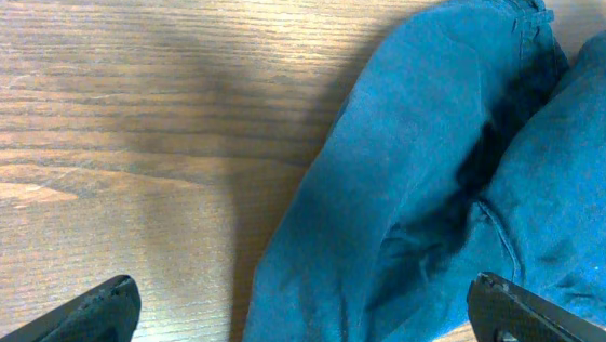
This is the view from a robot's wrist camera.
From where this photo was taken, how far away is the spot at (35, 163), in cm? 21.9
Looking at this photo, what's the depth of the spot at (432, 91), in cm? 23.6
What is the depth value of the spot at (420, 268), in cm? 17.1
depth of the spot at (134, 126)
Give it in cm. 23.9
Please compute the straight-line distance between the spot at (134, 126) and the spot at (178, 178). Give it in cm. 4.7
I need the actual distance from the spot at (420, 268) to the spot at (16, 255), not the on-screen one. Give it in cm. 22.9
